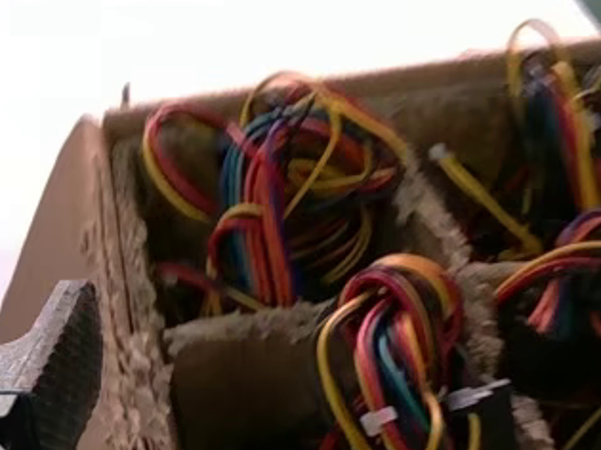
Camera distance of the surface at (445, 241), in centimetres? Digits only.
25.8

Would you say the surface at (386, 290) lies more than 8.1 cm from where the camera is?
yes

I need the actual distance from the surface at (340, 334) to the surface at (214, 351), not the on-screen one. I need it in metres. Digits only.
0.059

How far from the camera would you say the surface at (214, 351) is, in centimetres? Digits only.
24.0

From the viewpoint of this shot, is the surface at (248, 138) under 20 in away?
yes

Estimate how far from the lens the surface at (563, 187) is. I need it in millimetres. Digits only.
268

